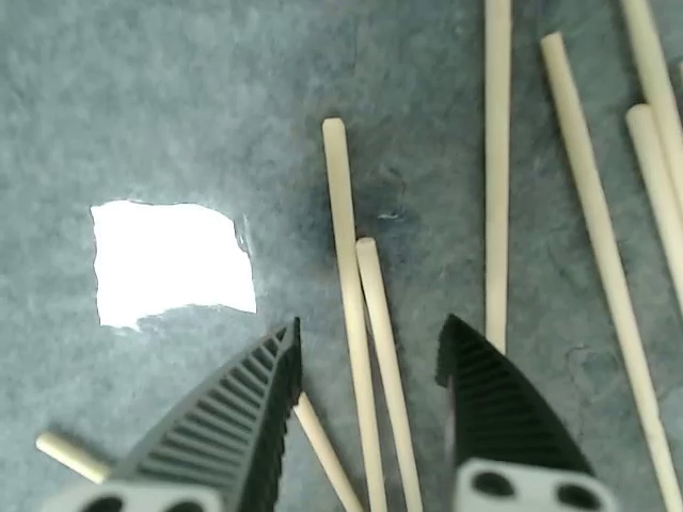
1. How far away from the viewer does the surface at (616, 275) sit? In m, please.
It's 0.133 m away.
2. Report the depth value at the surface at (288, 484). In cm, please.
17.7 cm or so.
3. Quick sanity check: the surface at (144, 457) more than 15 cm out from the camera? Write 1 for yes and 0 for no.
0
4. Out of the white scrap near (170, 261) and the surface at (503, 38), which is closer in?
The surface at (503, 38) is the nearer one.
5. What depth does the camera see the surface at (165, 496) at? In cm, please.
7.2 cm.
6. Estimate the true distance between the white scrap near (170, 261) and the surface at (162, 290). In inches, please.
About 0.4 in, straight-line.
